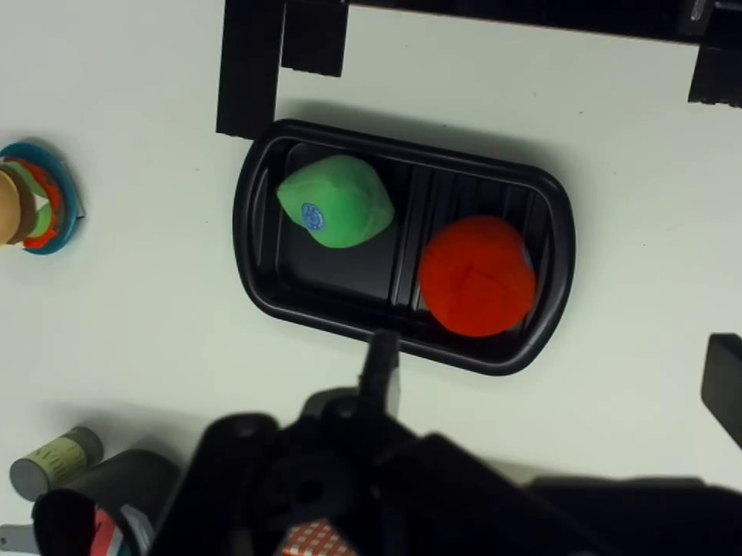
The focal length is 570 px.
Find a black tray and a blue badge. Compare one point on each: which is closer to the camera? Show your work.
Black tray: pixel (335, 290), depth ≈ 45.7 cm
Blue badge: pixel (311, 213), depth ≈ 38.1 cm
Comparison: 38.1 < 45.7
Closer: blue badge
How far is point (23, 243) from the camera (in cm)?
49.0
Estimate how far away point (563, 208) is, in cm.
37.1
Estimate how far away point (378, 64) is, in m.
0.406
